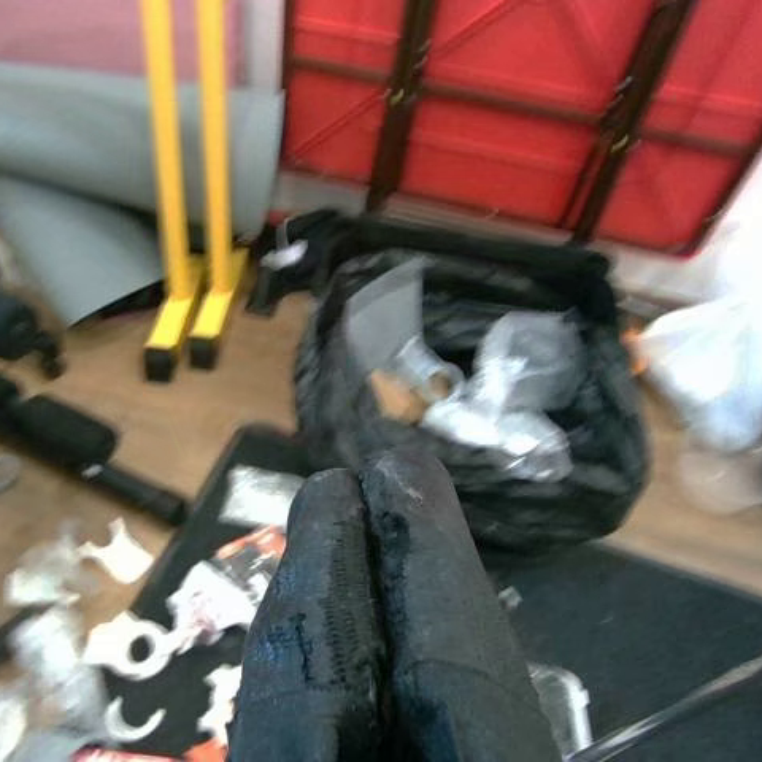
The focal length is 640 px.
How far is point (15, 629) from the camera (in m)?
0.775
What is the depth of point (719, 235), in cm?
116.3
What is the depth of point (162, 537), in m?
0.911
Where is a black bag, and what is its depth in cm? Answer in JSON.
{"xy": [477, 278], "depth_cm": 96.3}
